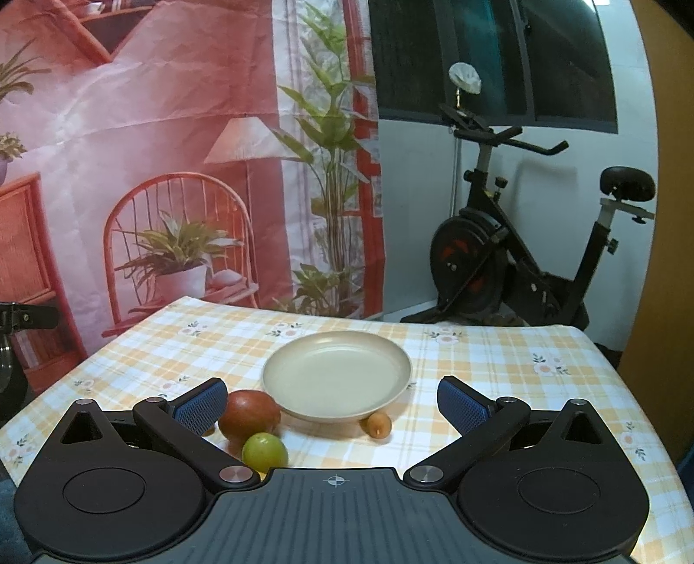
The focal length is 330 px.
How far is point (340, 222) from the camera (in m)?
1.039
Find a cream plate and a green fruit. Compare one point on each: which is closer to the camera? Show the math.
Cream plate: pixel (333, 376), depth ≈ 43.8 cm
Green fruit: pixel (263, 451), depth ≈ 27.6 cm
Comparison: 27.6 < 43.8
Closer to the camera: green fruit
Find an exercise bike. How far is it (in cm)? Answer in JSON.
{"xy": [482, 265], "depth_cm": 127.1}
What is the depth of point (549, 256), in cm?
120.9
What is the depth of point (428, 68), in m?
1.459
